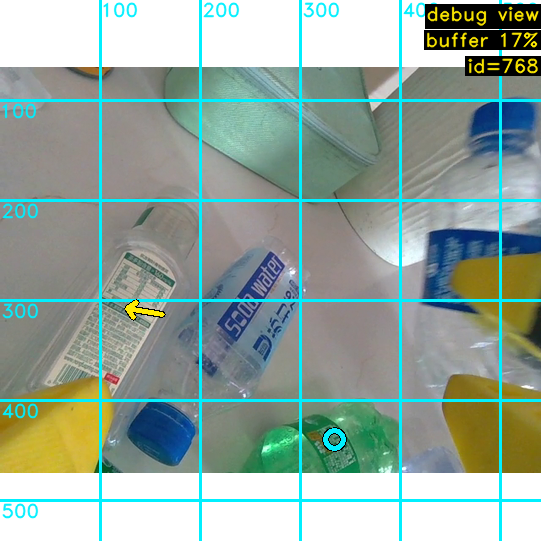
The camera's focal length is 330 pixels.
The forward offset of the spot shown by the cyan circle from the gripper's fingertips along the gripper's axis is 0.074 meters.
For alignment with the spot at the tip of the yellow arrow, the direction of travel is left.
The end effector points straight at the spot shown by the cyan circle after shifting 0.038 meters to the right and 0.117 meters down.
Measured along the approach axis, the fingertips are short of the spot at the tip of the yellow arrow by 0.064 meters.
